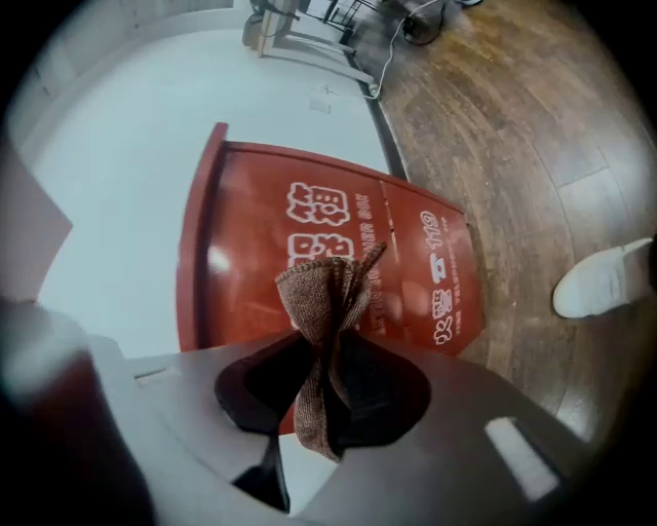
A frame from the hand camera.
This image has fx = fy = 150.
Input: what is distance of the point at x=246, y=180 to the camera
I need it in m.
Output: It's 0.142 meters away.
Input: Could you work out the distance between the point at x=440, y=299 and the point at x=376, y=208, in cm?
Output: About 17.2 centimeters, straight-line.
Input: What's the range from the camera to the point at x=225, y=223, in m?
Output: Close to 0.126 meters.
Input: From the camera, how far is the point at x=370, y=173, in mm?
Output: Maybe 200 millimeters.
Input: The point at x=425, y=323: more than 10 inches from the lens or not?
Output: No
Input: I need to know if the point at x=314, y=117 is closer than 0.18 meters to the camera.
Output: No
